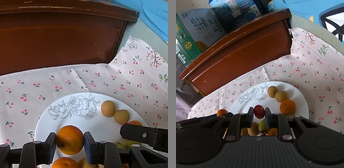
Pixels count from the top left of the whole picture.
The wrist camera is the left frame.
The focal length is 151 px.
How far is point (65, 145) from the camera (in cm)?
13.9
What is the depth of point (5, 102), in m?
0.248
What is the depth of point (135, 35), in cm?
33.6
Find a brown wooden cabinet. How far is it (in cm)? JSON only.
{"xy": [22, 40], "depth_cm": 25.6}
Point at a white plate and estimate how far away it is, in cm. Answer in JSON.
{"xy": [49, 119], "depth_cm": 22.9}
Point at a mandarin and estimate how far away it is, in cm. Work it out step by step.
Location: (69, 139)
Opposite edges: (70, 125), (70, 155)
Apparent span = 155 - 125 = 30 px
Physical span ≈ 3.0 cm
Distance = focal length · physical span / apparent span = 151 · 3.0 / 30 = 15.1 cm
